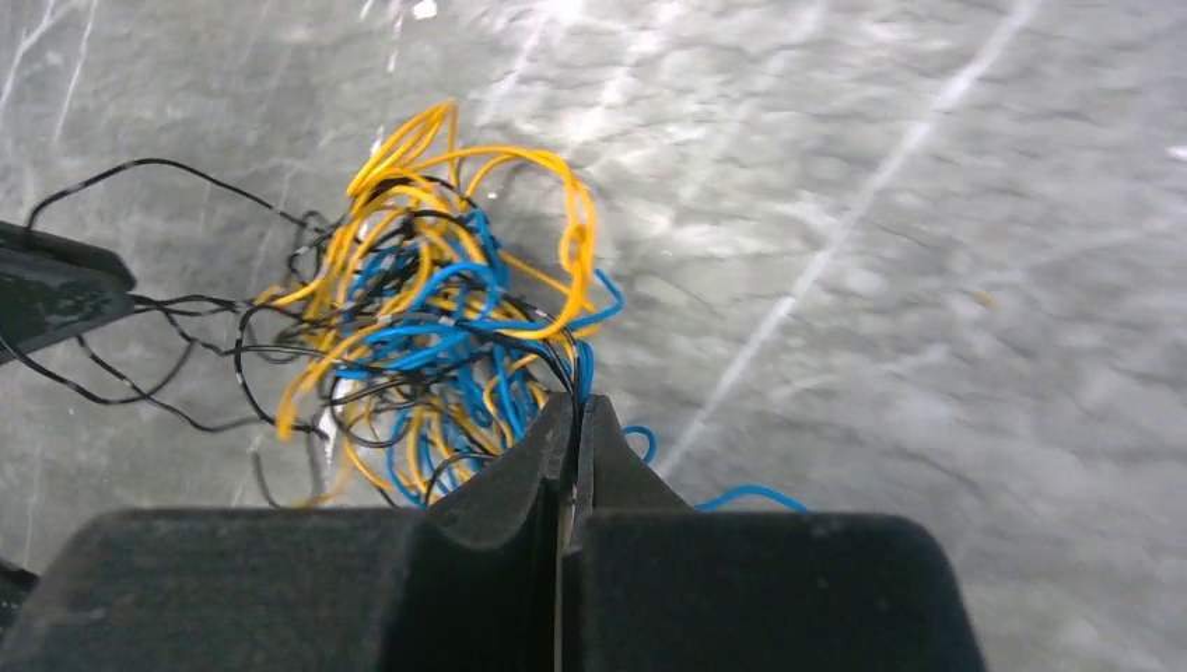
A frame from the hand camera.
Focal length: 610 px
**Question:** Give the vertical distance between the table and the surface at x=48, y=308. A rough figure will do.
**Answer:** ~7 cm

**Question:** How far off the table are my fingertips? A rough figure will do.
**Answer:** ~3 cm

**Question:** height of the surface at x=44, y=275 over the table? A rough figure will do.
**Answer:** ~7 cm

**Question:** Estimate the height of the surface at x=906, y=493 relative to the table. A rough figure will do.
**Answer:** ~0 cm

